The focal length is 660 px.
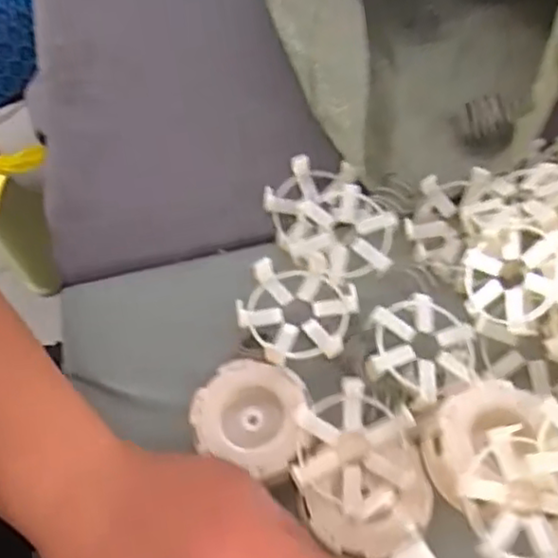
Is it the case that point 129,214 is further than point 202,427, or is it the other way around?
point 129,214

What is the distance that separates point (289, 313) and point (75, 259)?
13.9 centimetres

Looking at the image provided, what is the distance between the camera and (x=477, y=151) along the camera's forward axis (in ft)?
1.303

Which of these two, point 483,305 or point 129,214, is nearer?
point 483,305

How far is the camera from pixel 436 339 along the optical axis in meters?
0.334

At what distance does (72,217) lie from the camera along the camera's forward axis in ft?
1.322

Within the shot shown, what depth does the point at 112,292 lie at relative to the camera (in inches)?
15.27

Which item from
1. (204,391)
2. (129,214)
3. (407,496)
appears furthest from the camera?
(129,214)

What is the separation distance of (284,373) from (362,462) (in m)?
0.059

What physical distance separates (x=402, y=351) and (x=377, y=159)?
0.129m

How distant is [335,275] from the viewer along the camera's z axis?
36.1 cm

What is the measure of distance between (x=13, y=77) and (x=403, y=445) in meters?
0.687

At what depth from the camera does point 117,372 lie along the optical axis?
36.1 cm

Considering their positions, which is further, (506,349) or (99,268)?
(99,268)

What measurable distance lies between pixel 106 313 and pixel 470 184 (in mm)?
218

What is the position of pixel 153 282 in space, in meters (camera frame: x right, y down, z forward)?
(-0.073, 0.002, 0.388)

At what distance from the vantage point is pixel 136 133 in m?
0.449

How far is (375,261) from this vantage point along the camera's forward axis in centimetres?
36.2

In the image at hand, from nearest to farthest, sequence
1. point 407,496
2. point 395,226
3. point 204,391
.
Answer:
point 407,496 → point 204,391 → point 395,226

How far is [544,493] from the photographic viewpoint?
11.04 inches

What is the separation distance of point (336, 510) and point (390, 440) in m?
0.041

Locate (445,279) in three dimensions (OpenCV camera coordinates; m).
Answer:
(0.092, 0.000, 0.364)

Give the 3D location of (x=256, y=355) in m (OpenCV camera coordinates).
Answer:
(-0.012, 0.039, 0.338)
